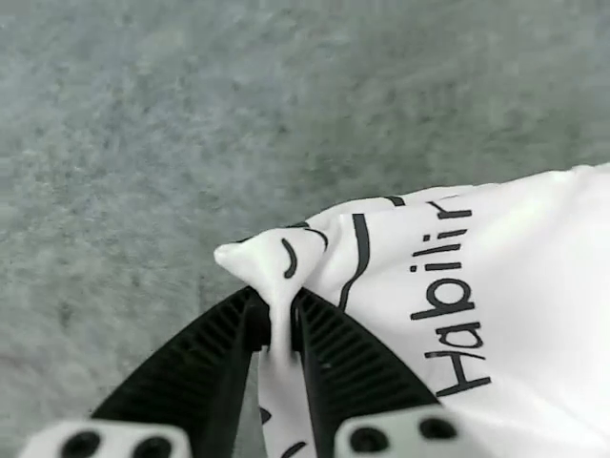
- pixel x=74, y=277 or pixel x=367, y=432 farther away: pixel x=74, y=277
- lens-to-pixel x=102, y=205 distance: 7.1in
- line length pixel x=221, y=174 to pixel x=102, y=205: 2.0in
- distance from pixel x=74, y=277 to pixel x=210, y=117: 3.4in
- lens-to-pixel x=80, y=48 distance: 7.0in
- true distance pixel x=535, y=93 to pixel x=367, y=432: 7.6in
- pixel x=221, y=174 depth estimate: 7.4in
